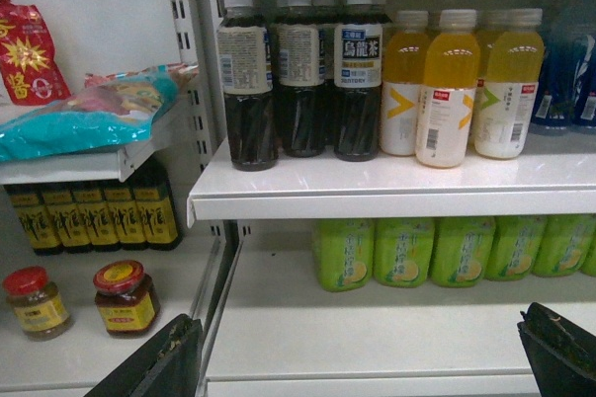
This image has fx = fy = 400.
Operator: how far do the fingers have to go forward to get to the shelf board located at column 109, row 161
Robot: 13.5 in.
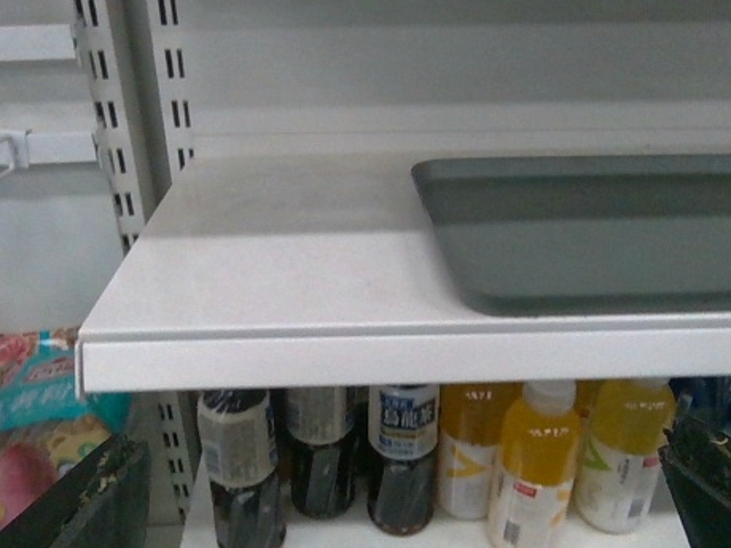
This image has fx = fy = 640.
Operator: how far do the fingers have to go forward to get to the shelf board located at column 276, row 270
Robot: 12.7 in.
